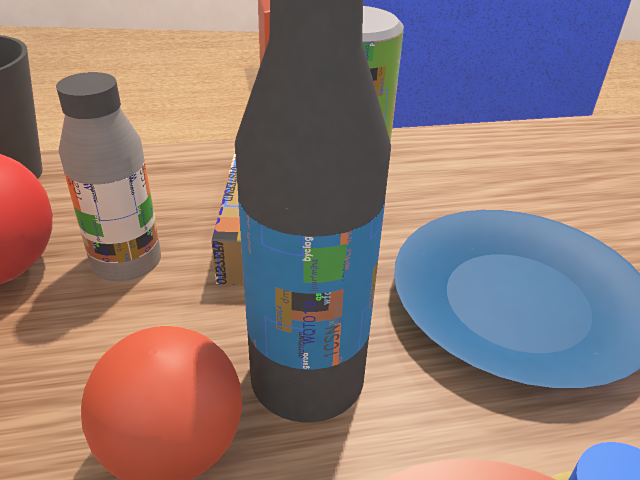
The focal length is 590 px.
[request] Determine whether the plate @ x=523, y=297 or the ball @ x=161, y=405 is closer to the camera. Answer in a sentence.
[reply] The ball is nearer.
[request] Let me know the depth of the bottle @ x=107, y=178. Roughly is fine. Answer in a sentence.
[reply] I'd estimate 13 inches.
[request] Give me the depth of the spot at pixel x=112, y=195. Roughly is fine. Answer in a sentence.
[reply] It's 13 inches away.
[request] Does the spot at pixel x=264, y=444 or the spot at pixel x=569, y=168 sit farther from the camera? Answer in a sentence.
[reply] The spot at pixel x=569, y=168 is further.
[request] The spot at pixel x=469, y=284 or the spot at pixel x=553, y=367: which one is nearer the camera? Tell me briefly.
[reply] The spot at pixel x=553, y=367, it seems.
[request] Checking: how far is the spot at pixel x=50, y=197 from my camera right now? Roughly is fine. Answer in a sentence.
[reply] The camera is 17 inches from the spot at pixel x=50, y=197.
